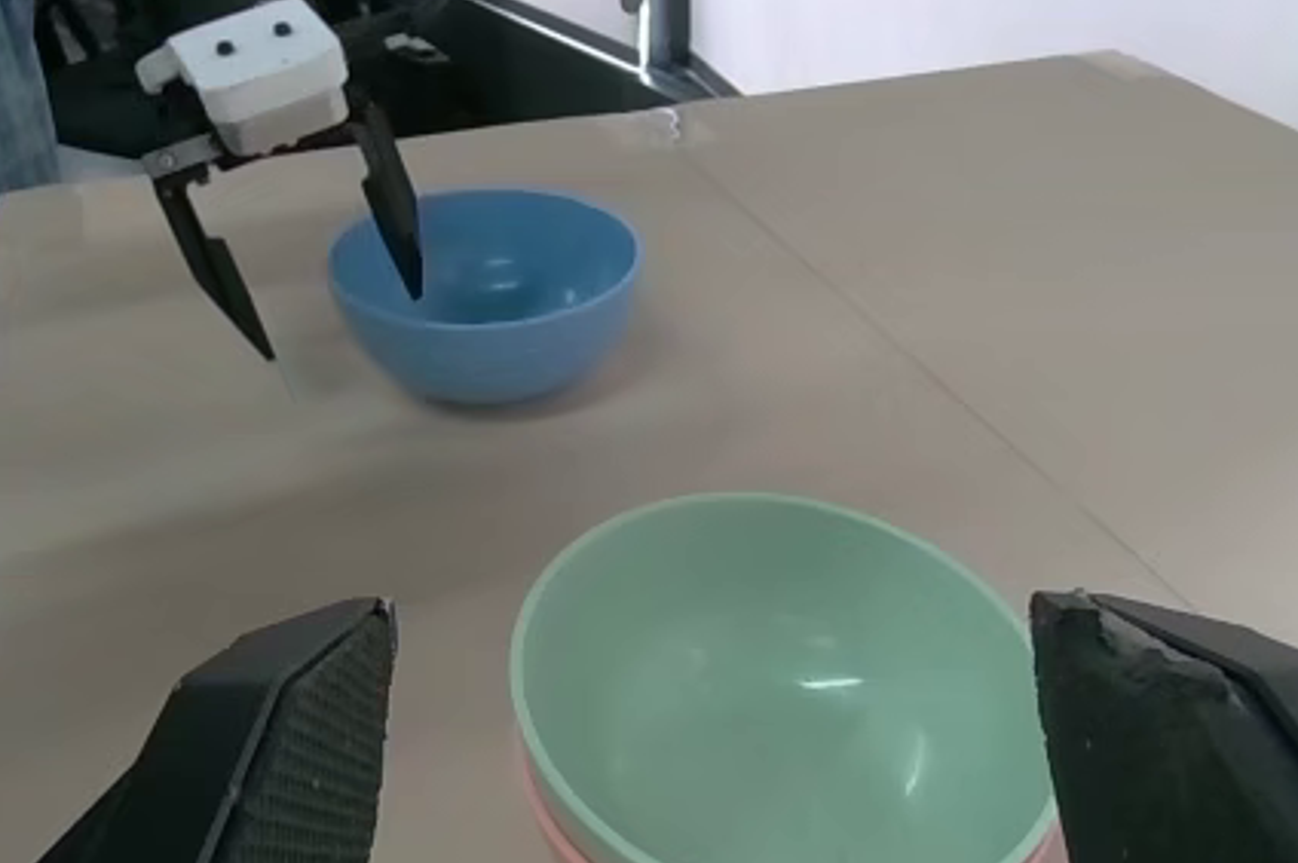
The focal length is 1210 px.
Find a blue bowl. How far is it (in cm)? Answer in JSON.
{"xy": [531, 270], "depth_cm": 54.1}
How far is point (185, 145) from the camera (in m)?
0.399
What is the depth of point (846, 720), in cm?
35.3
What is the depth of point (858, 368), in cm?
52.6
